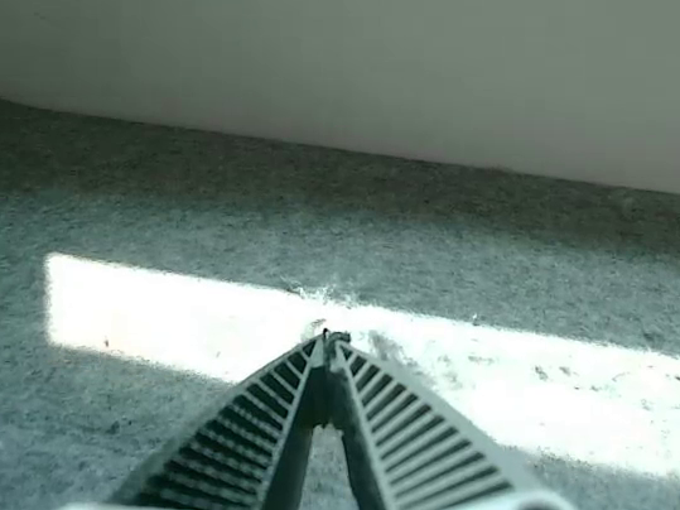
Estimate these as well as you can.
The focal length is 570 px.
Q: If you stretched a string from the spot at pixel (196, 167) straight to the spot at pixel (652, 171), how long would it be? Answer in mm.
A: roughly 351 mm
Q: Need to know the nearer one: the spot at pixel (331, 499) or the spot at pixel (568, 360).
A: Going with the spot at pixel (331, 499).
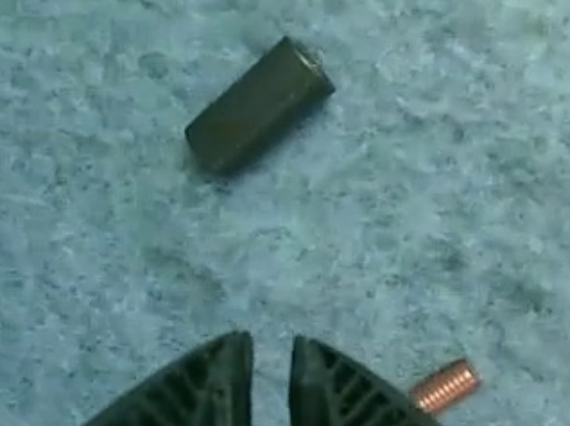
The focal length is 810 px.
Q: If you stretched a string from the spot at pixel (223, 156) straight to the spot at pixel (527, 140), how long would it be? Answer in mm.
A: roughly 75 mm
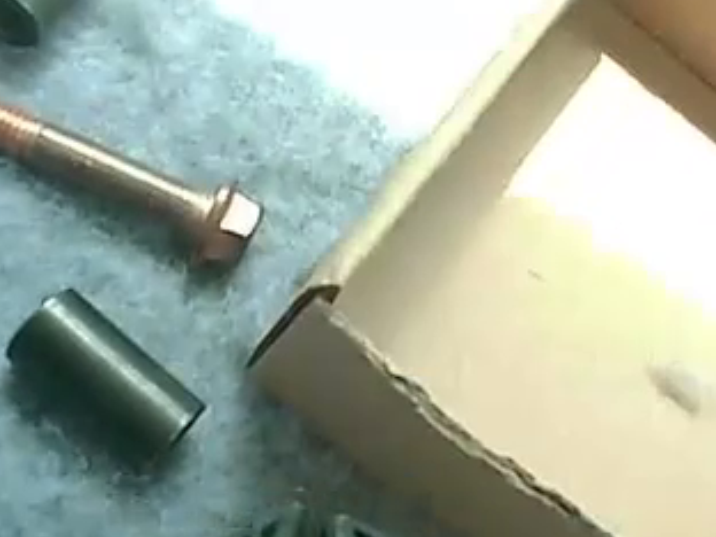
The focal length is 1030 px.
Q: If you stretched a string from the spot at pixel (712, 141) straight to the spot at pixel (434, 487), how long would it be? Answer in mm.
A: roughly 140 mm
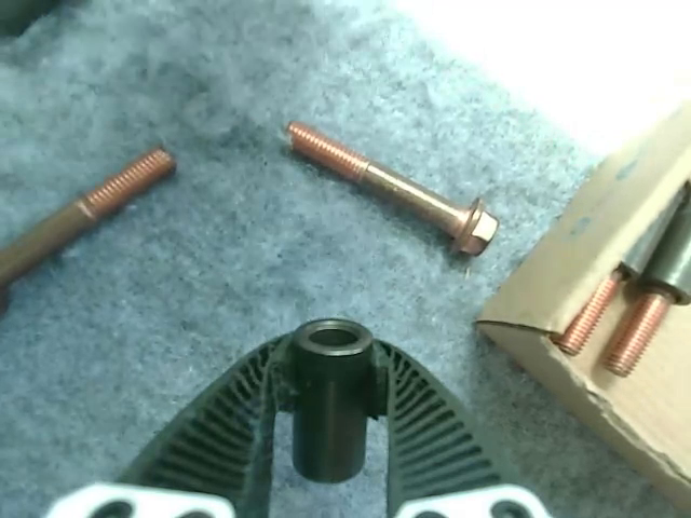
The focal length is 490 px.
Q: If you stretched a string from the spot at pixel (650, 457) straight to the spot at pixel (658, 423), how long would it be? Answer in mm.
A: roughly 58 mm
